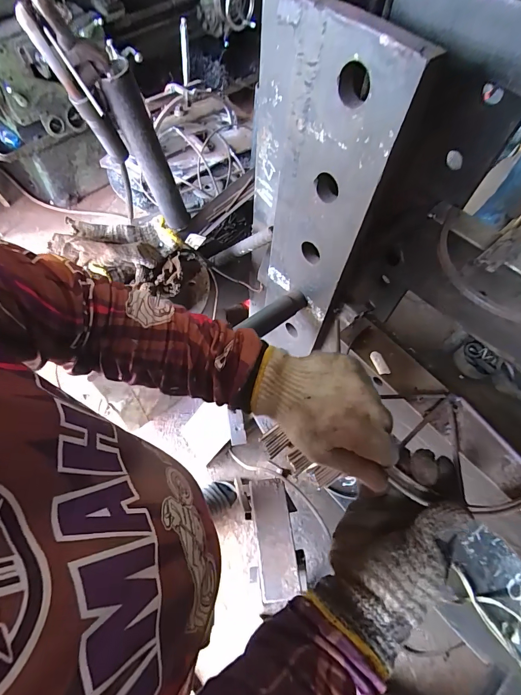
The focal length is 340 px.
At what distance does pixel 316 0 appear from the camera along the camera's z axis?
26.8 cm

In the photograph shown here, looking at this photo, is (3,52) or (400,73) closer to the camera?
(400,73)

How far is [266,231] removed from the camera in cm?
49.2

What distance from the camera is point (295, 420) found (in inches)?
12.46

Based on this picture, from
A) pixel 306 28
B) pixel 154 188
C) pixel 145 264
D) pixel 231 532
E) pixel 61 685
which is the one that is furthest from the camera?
pixel 231 532

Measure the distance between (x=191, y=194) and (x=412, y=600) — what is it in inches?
32.28

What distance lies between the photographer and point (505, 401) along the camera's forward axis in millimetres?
1450

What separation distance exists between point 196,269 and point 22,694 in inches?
18.59

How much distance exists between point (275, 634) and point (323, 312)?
36.3cm

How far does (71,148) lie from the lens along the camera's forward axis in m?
1.782

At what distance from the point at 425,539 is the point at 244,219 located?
0.693 meters

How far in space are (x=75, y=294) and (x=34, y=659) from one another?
0.233m

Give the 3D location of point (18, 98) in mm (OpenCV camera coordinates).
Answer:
(-1068, -1092, 1390)

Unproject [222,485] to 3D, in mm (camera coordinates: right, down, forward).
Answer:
(-147, 481, 1211)

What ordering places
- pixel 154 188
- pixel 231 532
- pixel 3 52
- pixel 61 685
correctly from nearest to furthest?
pixel 61 685
pixel 154 188
pixel 231 532
pixel 3 52

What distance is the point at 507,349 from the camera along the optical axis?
0.630 metres

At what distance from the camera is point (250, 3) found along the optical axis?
185.1 cm

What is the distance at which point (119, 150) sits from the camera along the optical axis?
53.0 cm

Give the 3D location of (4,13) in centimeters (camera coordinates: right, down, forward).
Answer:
(-103.5, -133.8, 126.1)

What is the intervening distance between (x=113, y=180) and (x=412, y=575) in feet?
3.106

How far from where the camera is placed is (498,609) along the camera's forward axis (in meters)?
0.785

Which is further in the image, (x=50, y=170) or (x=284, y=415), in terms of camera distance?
(x=50, y=170)

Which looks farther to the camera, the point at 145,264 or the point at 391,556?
the point at 145,264
